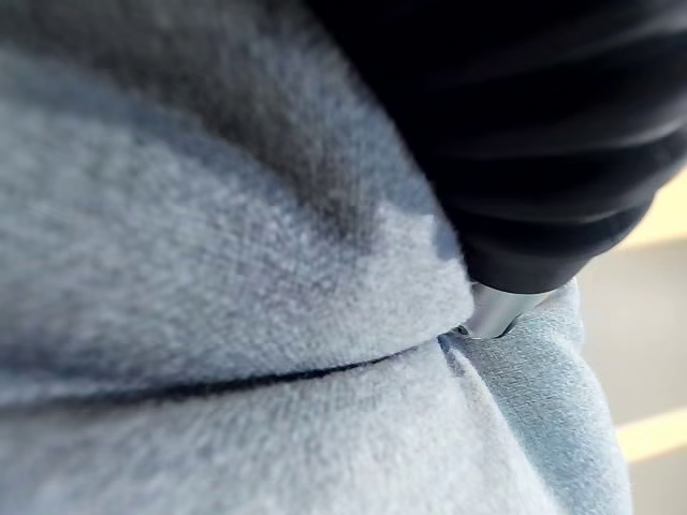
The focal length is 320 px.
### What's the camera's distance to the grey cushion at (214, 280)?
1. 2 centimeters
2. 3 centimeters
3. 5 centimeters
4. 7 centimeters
3

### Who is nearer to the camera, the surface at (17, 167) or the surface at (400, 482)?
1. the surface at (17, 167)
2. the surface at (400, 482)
1

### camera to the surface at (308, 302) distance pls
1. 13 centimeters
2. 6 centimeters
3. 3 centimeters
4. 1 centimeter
2

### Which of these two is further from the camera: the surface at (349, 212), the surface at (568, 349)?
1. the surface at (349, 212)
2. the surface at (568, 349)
2

